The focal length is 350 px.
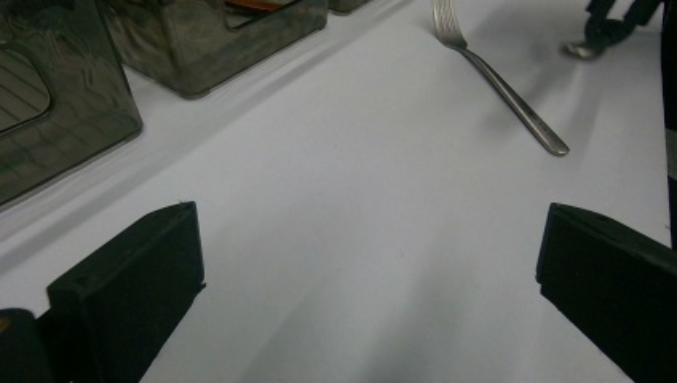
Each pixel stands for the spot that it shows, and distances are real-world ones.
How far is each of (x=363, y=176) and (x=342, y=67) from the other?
0.109m

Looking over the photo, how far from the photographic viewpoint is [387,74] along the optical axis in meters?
0.253

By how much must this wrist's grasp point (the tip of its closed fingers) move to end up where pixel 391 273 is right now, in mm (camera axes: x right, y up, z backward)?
(13, -28, -35)

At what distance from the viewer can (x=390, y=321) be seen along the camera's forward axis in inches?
5.30

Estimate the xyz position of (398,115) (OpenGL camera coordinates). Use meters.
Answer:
(0.038, 0.049, -0.222)

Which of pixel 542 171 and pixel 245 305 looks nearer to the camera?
pixel 245 305

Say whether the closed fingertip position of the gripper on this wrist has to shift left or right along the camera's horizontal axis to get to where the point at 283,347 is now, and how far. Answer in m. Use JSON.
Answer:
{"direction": "left", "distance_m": 0.030}

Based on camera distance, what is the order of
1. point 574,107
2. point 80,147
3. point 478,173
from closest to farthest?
point 80,147
point 478,173
point 574,107

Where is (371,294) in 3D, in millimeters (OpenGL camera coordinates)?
(13, -42, -141)

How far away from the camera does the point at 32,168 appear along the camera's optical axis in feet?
0.499

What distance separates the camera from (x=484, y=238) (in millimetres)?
165

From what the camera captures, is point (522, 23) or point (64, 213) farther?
point (522, 23)

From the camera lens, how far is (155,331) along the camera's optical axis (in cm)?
7.3

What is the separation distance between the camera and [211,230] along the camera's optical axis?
154 millimetres

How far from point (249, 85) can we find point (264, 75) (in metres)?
0.015

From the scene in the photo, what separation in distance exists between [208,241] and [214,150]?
0.058m

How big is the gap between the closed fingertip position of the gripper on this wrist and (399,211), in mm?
61

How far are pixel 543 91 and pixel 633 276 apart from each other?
238 mm

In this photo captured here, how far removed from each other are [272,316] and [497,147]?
16.3cm

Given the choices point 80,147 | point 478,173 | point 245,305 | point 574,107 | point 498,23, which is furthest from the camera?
point 498,23

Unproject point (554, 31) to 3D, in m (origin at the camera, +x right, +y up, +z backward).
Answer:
(0.211, 0.157, -0.335)

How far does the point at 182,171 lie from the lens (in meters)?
0.175

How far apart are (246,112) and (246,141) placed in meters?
0.026

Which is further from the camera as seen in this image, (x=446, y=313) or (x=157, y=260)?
(x=446, y=313)

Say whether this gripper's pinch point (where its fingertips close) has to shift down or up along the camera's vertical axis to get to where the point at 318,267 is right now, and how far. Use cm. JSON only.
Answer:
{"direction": "down", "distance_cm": 2.5}

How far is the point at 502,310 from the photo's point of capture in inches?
5.59

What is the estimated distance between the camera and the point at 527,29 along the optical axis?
0.331m
